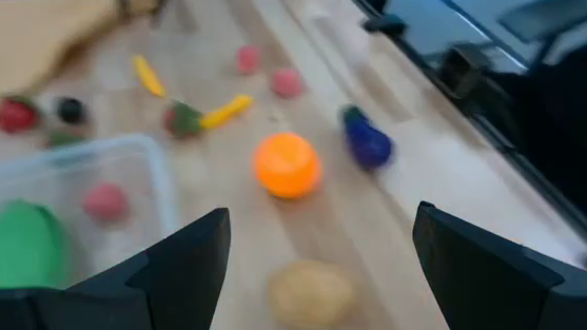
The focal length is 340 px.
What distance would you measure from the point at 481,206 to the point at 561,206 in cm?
7.7

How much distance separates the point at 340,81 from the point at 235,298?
0.862 ft

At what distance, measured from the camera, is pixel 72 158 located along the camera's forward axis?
0.250m

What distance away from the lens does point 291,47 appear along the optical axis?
1.409 ft

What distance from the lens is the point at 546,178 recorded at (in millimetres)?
329

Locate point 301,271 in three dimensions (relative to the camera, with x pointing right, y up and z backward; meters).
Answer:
(0.005, -0.070, -0.226)

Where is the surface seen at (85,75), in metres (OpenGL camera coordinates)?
(-0.233, 0.100, -0.375)

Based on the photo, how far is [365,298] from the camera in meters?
0.252

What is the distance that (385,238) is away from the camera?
0.282 meters

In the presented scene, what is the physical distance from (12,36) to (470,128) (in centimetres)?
52.4

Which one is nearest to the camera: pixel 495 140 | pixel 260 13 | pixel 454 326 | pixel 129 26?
pixel 454 326

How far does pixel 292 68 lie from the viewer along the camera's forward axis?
40.5 centimetres

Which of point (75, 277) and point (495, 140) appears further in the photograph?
point (495, 140)

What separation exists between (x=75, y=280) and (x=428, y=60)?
1.422 feet

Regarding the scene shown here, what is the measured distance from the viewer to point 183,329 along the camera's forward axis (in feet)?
0.238

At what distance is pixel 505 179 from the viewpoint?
0.326 m

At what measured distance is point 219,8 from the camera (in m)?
0.474

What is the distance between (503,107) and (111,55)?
0.436m

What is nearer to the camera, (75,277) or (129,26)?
(75,277)

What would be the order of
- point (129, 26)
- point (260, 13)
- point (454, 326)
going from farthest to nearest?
point (260, 13) > point (129, 26) > point (454, 326)

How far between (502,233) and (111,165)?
34.9 centimetres

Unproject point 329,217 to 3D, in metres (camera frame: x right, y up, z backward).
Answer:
(0.030, -0.044, -0.289)

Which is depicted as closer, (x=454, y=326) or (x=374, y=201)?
(x=454, y=326)
